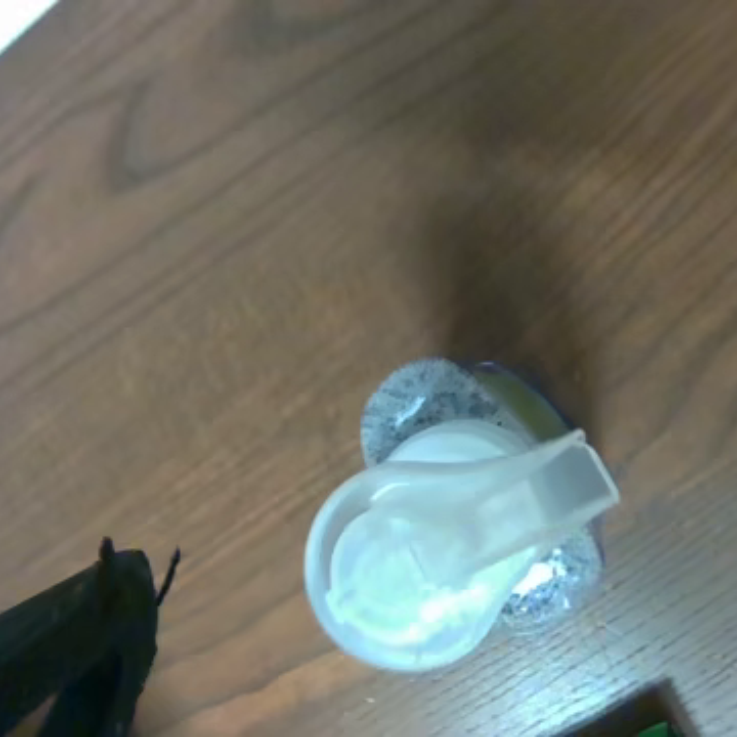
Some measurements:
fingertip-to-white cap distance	2 centimetres
